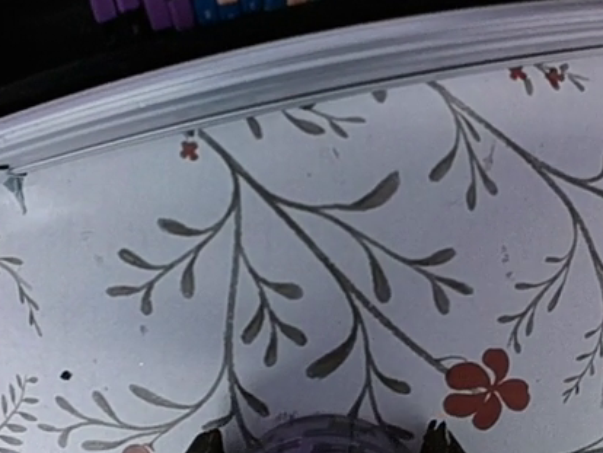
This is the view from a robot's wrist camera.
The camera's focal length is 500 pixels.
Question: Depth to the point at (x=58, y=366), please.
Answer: Somewhere near 0.102 m.

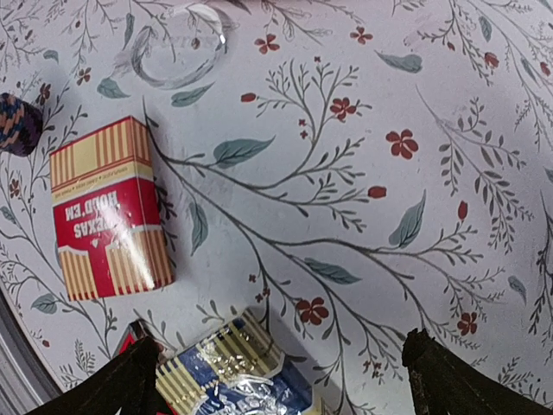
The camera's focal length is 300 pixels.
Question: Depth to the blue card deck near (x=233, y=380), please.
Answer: Somewhere near 0.119 m.

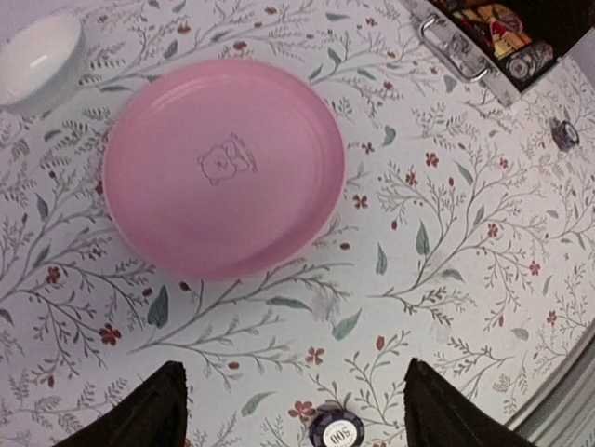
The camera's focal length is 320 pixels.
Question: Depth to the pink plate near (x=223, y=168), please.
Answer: Somewhere near 0.256 m.

